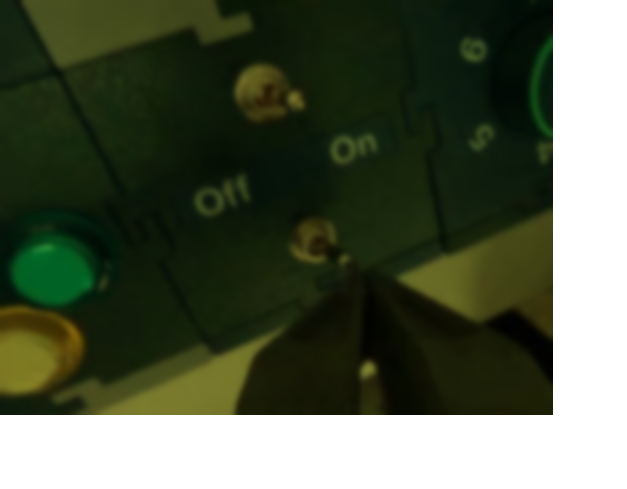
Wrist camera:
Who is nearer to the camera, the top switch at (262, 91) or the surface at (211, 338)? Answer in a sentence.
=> I'd say the top switch at (262, 91).
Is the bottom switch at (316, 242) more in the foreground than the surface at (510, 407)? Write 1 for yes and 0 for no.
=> 0
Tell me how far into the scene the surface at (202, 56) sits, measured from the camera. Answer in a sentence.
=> The camera is 5.2in from the surface at (202, 56).
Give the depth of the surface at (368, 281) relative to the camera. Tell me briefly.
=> Looks like 4.9in.
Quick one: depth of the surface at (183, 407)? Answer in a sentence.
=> It's roughly 11.1in from the lens.
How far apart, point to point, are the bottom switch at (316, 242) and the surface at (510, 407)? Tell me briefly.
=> Roughly 3.8in.
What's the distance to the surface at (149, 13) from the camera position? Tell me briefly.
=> Estimated at 5.0in.
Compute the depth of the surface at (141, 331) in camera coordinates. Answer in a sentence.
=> The depth is 6.3in.
